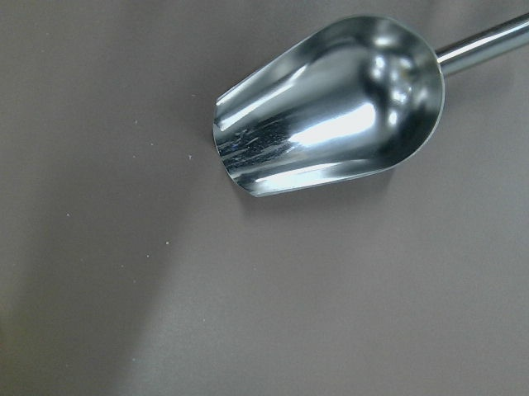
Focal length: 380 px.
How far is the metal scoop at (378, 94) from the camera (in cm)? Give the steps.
Actual size ≈ 9.5 cm
Edge pixels: (337, 21), (412, 154)
Size in pixels = sqrt((412 - 337)^2 + (154 - 21)^2) = 153 px
Depth = focal length * actual size / size in pixels = 380 * 9.5 / 153 = 23.6 cm
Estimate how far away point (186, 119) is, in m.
0.267
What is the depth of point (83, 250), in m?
0.264
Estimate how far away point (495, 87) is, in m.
0.283
